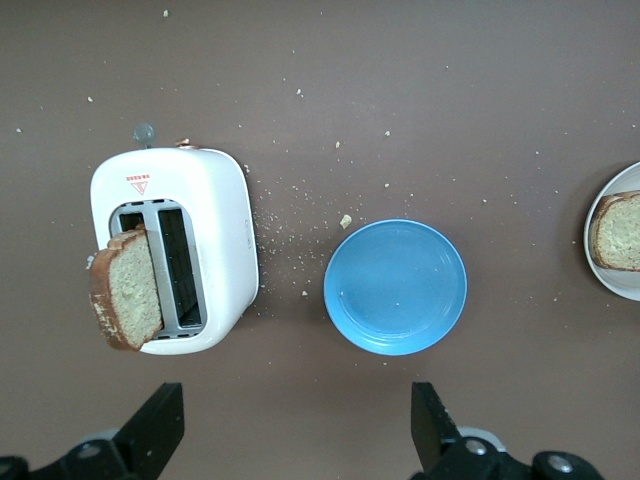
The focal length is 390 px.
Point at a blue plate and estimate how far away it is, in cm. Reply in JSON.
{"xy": [396, 275], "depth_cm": 55.3}
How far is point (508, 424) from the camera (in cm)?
60.0
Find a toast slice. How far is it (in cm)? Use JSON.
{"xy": [125, 302], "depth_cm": 35.4}
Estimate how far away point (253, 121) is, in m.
0.525
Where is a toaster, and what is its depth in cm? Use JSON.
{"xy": [185, 190], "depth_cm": 38.5}
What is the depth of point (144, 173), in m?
0.382
